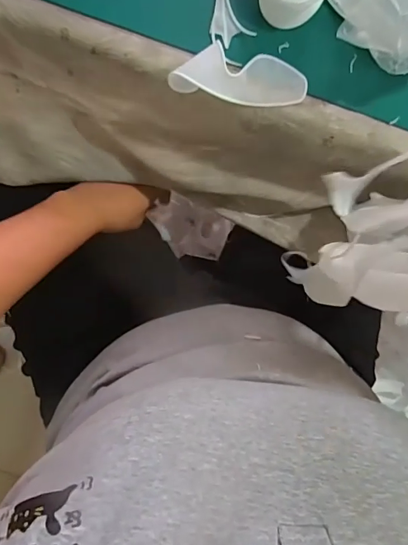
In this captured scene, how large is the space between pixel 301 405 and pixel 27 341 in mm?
357

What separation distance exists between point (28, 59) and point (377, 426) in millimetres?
395

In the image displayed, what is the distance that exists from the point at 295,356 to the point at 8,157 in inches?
13.50

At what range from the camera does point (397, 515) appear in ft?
0.642

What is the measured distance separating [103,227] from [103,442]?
0.844 ft

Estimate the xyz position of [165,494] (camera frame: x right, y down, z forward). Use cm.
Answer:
(-1.8, 10.2, 19.4)

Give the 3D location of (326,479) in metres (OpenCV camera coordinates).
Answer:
(0.060, 0.100, 0.206)

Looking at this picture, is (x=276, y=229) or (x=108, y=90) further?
(x=276, y=229)

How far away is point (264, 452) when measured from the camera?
21.8 centimetres

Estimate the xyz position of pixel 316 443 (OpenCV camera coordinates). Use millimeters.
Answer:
(60, 90, 225)

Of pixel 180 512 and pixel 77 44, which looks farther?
pixel 77 44

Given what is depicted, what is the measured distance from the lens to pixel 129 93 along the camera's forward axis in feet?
1.229

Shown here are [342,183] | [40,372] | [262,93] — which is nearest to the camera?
[342,183]

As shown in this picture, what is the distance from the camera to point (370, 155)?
0.360 m

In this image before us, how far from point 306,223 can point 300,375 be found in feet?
0.584

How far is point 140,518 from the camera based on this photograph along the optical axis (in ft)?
0.602

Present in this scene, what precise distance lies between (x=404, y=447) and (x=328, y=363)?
139 millimetres

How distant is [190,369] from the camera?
1.098 feet

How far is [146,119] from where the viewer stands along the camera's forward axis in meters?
0.393

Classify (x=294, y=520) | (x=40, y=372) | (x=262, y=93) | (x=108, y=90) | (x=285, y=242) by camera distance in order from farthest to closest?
1. (x=40, y=372)
2. (x=285, y=242)
3. (x=108, y=90)
4. (x=262, y=93)
5. (x=294, y=520)

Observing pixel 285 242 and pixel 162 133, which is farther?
pixel 285 242

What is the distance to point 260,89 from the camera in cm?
33.8

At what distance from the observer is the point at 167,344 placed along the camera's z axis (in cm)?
37.8
